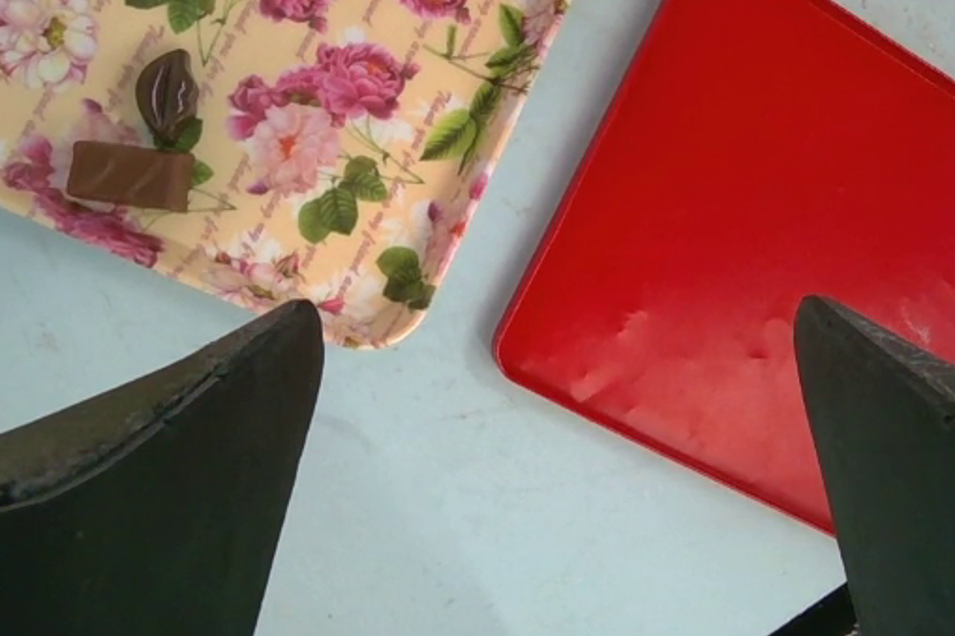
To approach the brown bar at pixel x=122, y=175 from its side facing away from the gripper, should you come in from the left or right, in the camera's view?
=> left
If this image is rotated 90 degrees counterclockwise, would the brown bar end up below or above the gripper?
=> below
